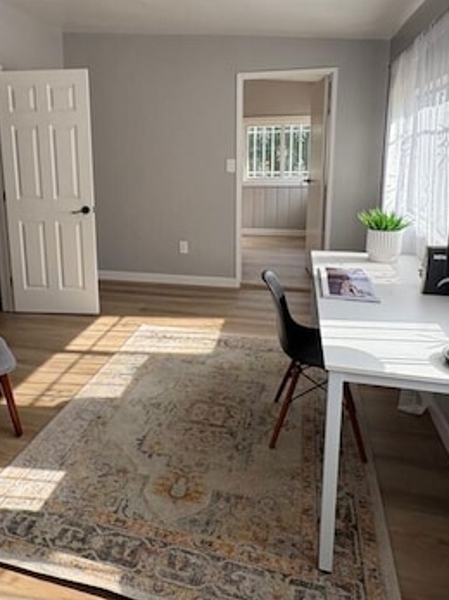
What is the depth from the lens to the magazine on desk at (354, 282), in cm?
234.2
